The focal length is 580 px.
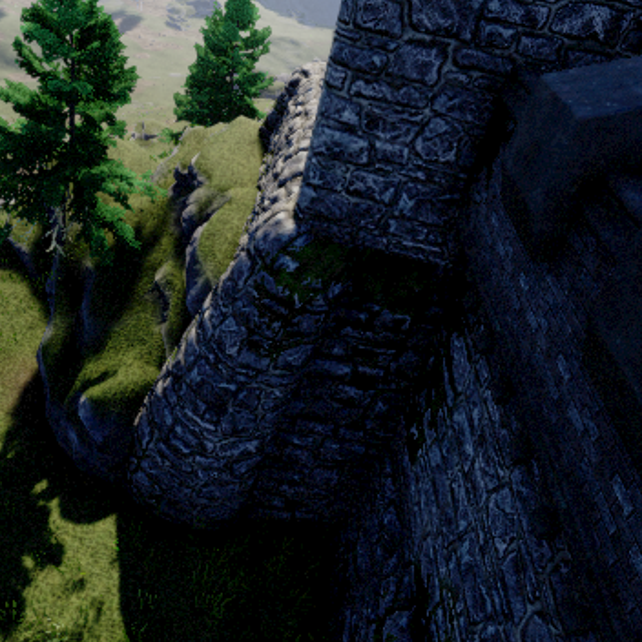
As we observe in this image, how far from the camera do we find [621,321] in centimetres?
480

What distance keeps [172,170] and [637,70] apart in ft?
55.0

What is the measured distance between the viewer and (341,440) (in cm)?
1402

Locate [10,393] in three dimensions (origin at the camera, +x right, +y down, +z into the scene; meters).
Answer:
(-8.99, 1.97, 17.29)

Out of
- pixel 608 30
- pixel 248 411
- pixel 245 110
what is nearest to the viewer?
pixel 608 30

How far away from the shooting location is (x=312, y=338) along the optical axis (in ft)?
38.7

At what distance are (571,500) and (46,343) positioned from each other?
14.6 meters

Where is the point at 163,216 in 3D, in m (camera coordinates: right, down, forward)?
(-4.99, -3.39, 18.16)

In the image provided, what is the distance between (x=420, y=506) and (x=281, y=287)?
499 cm

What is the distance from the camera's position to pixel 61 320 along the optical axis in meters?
16.9

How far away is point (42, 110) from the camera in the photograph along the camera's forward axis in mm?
14532

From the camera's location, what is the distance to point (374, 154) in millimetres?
9961

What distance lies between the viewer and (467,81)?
8991mm

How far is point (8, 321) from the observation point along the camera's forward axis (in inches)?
754

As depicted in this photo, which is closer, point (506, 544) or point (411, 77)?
point (506, 544)

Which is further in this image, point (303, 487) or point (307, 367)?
point (303, 487)

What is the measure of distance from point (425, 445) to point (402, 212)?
463cm

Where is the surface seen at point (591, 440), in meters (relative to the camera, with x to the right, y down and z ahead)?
(2.63, 1.12, 5.90)

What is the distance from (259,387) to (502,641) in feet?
19.9

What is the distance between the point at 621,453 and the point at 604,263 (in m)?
1.84

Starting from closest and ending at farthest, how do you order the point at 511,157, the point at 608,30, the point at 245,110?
1. the point at 511,157
2. the point at 608,30
3. the point at 245,110

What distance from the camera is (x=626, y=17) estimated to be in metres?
8.17
